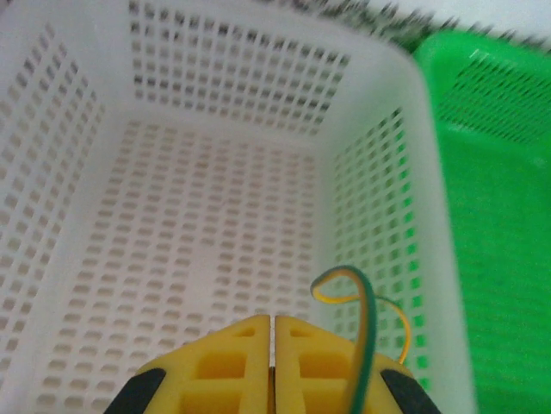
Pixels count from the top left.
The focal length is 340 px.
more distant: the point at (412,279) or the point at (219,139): The point at (219,139).
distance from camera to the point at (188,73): 270 millimetres.
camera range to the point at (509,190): 359 millimetres.
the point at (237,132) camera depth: 306 millimetres.
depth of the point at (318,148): 316 millimetres.
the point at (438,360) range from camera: 167 millimetres.
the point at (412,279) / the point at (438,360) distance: 45 millimetres.
